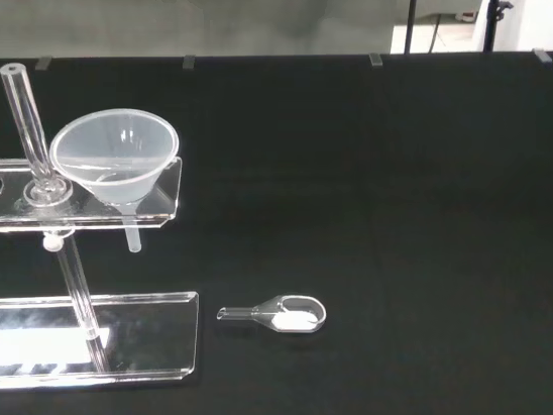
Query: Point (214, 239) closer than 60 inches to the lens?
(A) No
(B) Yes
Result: (B) Yes
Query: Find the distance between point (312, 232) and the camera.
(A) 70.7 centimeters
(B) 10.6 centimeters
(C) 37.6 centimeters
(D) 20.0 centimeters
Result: (A) 70.7 centimeters
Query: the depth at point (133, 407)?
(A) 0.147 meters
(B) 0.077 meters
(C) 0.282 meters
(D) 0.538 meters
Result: (D) 0.538 meters
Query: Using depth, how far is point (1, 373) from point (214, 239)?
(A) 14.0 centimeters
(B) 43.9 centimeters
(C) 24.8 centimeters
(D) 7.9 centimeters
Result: (C) 24.8 centimeters
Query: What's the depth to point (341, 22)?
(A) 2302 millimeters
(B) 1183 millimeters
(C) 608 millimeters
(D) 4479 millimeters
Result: (B) 1183 millimeters
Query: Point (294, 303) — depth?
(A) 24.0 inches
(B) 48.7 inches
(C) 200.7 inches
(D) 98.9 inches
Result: (A) 24.0 inches
